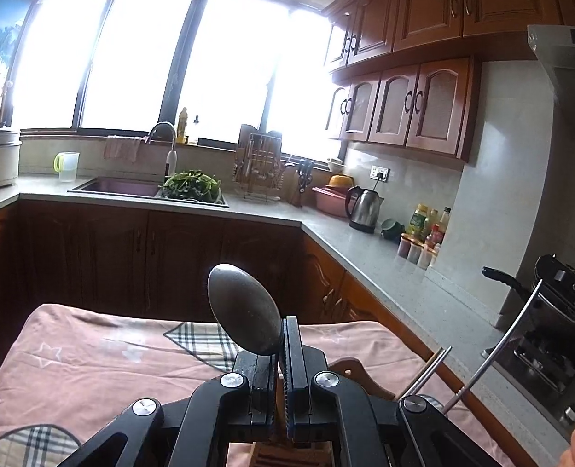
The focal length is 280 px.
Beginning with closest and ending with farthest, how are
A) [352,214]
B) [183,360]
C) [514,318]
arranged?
[183,360], [514,318], [352,214]

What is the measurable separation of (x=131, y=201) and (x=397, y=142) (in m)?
1.176

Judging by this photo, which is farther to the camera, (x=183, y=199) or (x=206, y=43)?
(x=206, y=43)

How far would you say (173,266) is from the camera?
1.240m

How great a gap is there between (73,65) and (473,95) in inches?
90.49

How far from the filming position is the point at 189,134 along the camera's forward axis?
1.628 m

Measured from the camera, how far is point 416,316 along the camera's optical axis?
640 mm

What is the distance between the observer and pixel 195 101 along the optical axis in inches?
66.59

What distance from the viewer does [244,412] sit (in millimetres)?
66

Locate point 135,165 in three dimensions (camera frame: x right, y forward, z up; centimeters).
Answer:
(-89.9, 149.3, 42.1)

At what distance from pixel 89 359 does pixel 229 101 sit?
1.802m

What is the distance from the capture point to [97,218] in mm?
1048

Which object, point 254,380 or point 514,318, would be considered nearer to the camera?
point 254,380

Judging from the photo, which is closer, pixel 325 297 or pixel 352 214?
pixel 325 297

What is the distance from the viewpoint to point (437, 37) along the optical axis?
0.760 meters

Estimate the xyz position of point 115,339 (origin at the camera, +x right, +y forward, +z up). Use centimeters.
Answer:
(-29.9, 40.5, -18.1)

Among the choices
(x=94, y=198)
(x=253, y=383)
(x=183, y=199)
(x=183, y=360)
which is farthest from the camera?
(x=183, y=199)

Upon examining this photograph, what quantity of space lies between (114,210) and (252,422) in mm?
1253

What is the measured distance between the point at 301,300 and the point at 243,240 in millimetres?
380

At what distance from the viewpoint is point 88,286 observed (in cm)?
111.7

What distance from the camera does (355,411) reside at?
0.199 ft

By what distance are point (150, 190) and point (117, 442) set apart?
5.033 feet

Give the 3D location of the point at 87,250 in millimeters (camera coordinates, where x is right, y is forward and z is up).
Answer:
(-917, 1073, -65)
